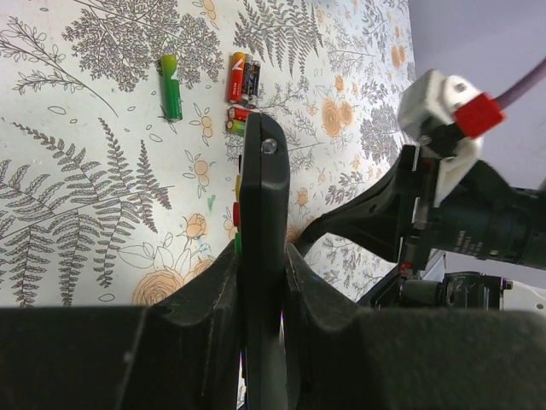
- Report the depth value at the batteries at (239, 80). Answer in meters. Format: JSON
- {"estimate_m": 0.274}
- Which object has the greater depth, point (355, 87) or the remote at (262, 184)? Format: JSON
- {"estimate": "point (355, 87)"}
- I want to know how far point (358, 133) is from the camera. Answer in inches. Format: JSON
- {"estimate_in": 18.0}
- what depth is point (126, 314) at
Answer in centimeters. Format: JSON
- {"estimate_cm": 3.3}
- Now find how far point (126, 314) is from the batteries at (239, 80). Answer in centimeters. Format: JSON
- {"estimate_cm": 26.6}
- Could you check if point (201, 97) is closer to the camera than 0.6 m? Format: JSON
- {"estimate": true}
